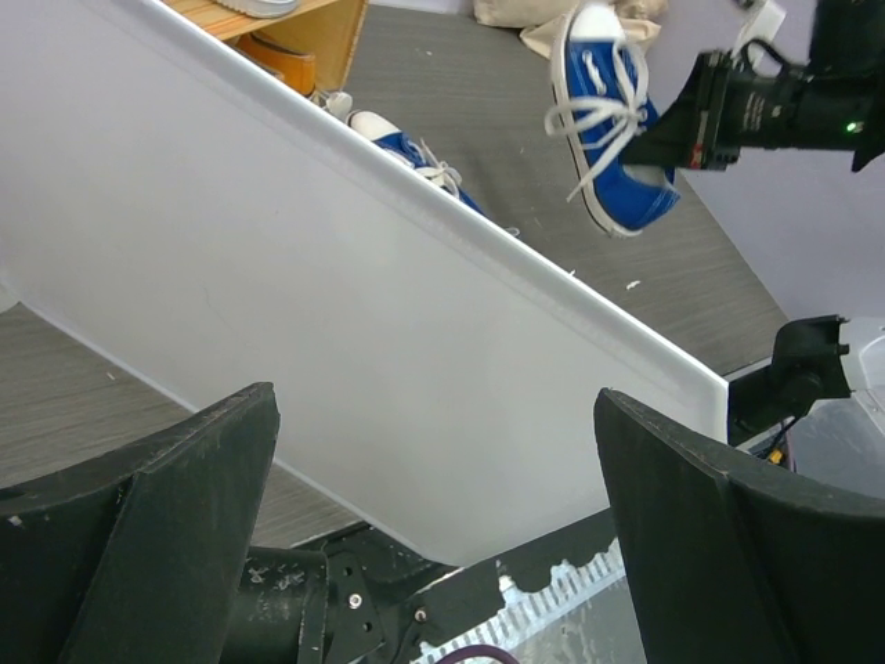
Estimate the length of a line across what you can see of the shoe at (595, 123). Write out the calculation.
Physical size ≈ 10.5 cm
Opposite edges: (551, 135), (653, 108)
Size in pixels = √((653 − 551)² + (135 − 108)²) = 106 px
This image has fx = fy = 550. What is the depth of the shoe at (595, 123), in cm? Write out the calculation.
Distance from the camera = focal length × physical size ÷ size in pixels = 550 × 10.5 ÷ 106 = 54.5 cm
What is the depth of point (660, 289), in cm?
73.7
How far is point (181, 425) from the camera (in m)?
0.11
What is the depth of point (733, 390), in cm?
64.9
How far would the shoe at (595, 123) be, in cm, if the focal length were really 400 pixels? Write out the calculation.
Distance from the camera = focal length × physical size ÷ size in pixels = 400 × 10.5 ÷ 106 = 39.6 cm
